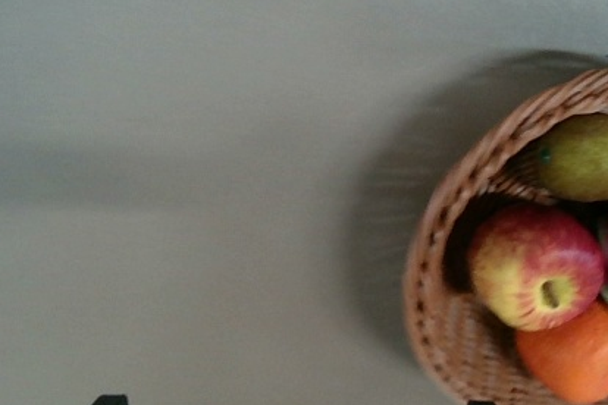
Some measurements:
Judging by the image, how wide do you think the apple near (536, 261) is?
A. 5.2 centimeters
B. 7.3 centimeters
B.
Next, the distance between the fuzzy yellow-green oval fruit near (598, 156) and the apple near (536, 261).
A. 13.8 centimeters
B. 4.2 centimeters
C. 9.3 centimeters
D. 6.3 centimeters
D.
Tell me the distance between the camera and the apple near (536, 261).
A. 30.2 centimeters
B. 52.1 centimeters
A.
